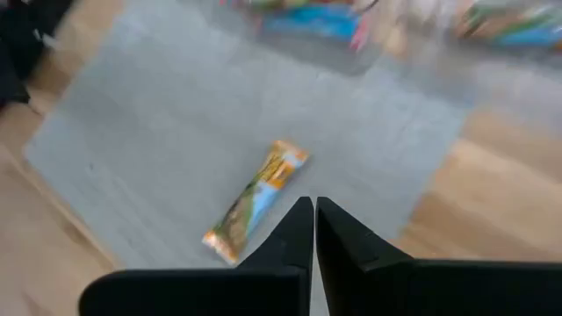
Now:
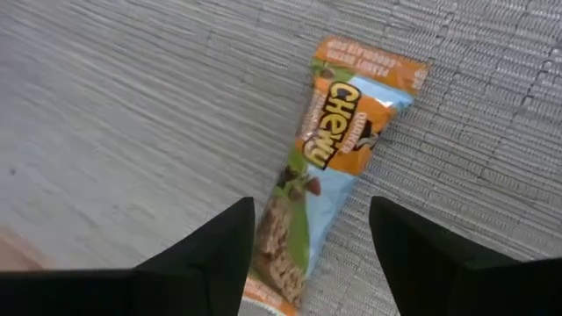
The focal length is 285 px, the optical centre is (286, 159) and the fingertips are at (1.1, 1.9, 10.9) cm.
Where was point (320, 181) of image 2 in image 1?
[262, 188]
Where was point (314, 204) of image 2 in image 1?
[258, 197]
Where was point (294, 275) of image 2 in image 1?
[240, 232]
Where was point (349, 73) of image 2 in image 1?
[284, 152]
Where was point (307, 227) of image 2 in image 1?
[251, 208]
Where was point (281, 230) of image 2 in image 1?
[240, 208]
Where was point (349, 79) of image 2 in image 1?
[283, 154]
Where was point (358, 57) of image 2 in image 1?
[285, 145]
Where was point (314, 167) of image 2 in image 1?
[261, 181]
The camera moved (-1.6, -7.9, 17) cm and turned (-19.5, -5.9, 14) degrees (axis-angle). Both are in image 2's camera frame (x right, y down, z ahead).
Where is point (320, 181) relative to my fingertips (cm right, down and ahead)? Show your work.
Same point in image 1: (262, 188)
Lens distortion: small
Without the rotation = (262, 188) rotated by (19.5, 5.9, -14) degrees = (287, 92)
Parallax in y = 92 - 181 = -89 px
Pixels from centre = 92 - 159 = -67 px
Depth = (focal length * move down - pixels from centre * move ahead) / parallax = (285 * (-7.9) - (-67) * 17) / (-89) = (-2251.5 - (-1139)) / (-89) = -1112.5 / (-89) = 12.5 cm
Right of the camera = (x - centre x) * depth / focal length = (320 - 286) * 12.5 / 285 = 1.5 cm
Down from the camera = (y - centre y) * depth / focal length = (181 - 159) * 12.5 / 285 = 1.0 cm
From the fingertips = (right, down, depth) - fingertips = (1.5, 1.0, 12.5) - (1.1, 1.9, 10.9) = (0.4, -0.9, 1.6) cm
Is that point where the fingertips would close? no
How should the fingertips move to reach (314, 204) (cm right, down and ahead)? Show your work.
Same point in image 1: (258, 197)
Lens distortion: small
Without the rotation = (258, 197) rotated by (19.5, 5.9, -14) degrees = (285, 102)
Parallax in y = 102 - 204 = -102 px
Pixels from centre = 102 - 159 = -57 px
Depth = (focal length * move down - pixels from centre * move ahead) / parallax = (285 * (-7.9) - (-57) * 17) / (-102) = (-2251.5 - (-969)) / (-102) = -1282.5 / (-102) = 12.6 cm
Right of the camera = (x - centre x) * depth / focal length = (314 - 286) * 12.6 / 285 = 1.2 cm
Down from the camera = (y - centre y) * depth / focal length = (204 - 159) * 12.6 / 285 = 2.0 cm
From the fingertips = (right, down, depth) - fingertips = (1.2, 2.0, 12.6) - (1.1, 1.9, 10.9) = (0.1, 0.1, 1.7) cm
Is that point where the fingertips would close? maybe
